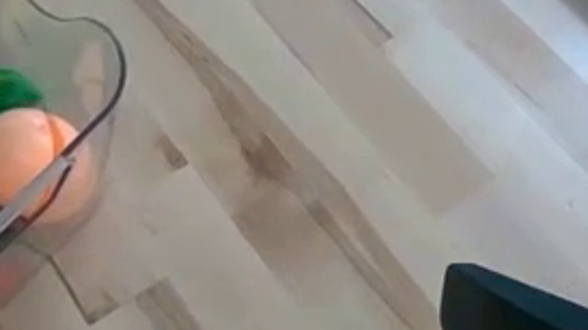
Give me the depth of the spot at 95,106. 0.367 metres
How much distance separates the camera from the spot at 311,253? 0.355 metres
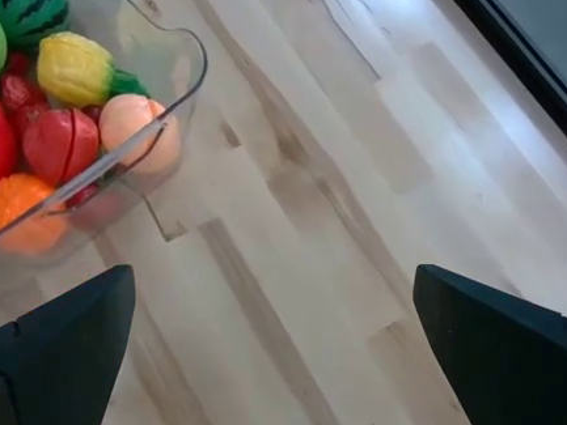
Give me the depth of the spot at 37,171. 0.255 metres
How much distance separates the camera from the spot at 555,345? 0.073 metres
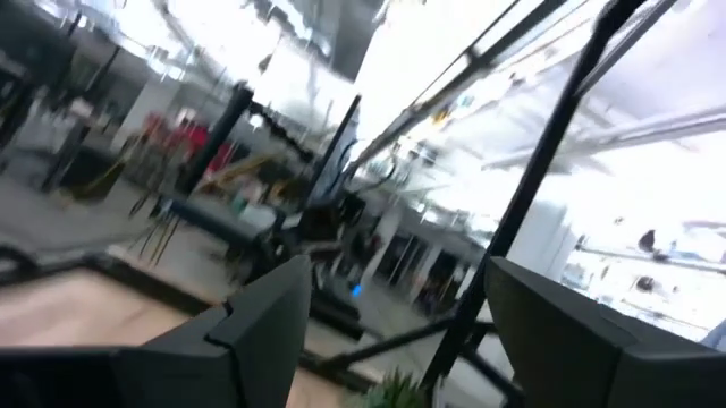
Give me the depth of the spot at 329,20. 3.321 metres
How much distance separates the camera from the spot at 452,109? 3.227 metres
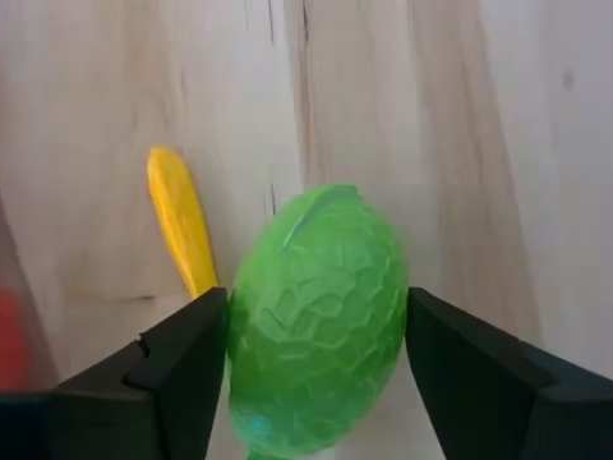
Give me the depth of the spot at 464,91. 0.152 metres
How much distance separates the camera from the spot at 313,268? 0.095 metres
